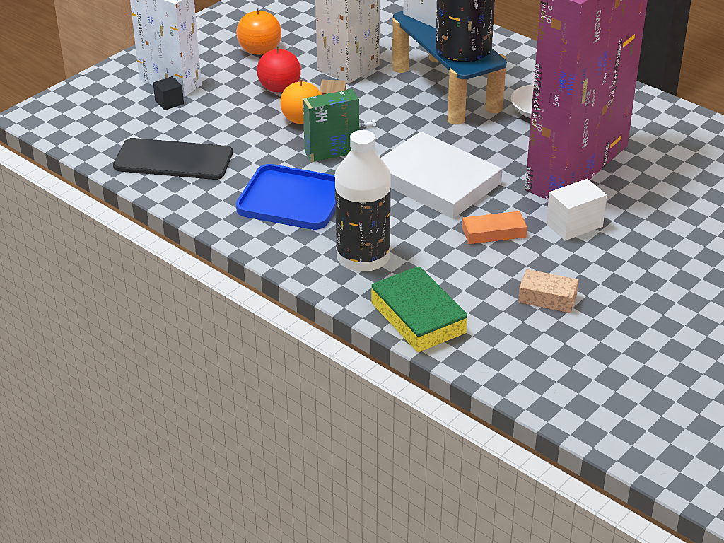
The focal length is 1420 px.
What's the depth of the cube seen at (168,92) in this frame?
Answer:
2.09 m
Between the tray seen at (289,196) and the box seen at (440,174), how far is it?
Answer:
0.21 m
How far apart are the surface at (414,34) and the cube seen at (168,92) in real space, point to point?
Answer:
0.37 m
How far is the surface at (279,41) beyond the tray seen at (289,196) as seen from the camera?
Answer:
0.29 m
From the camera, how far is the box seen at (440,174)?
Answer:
1.93 m
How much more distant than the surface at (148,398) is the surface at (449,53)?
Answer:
0.65 m
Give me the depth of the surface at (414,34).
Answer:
2.10 m
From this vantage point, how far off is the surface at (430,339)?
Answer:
1.68 m
